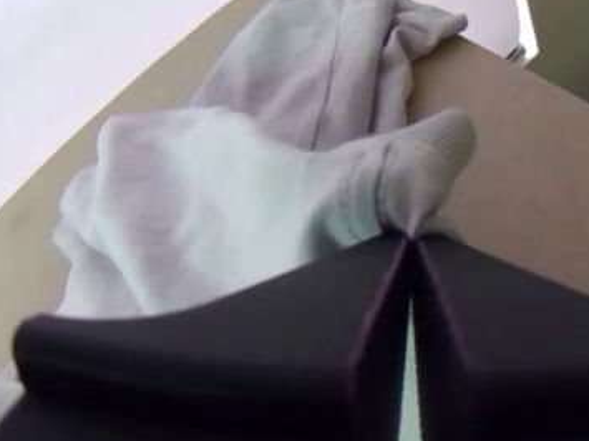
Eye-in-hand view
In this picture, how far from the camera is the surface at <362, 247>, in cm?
9.5 cm from the camera.
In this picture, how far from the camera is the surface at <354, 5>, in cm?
31.7 cm from the camera.
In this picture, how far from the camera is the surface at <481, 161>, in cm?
24.9 cm from the camera.
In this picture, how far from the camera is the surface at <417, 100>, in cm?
28.7 cm from the camera.
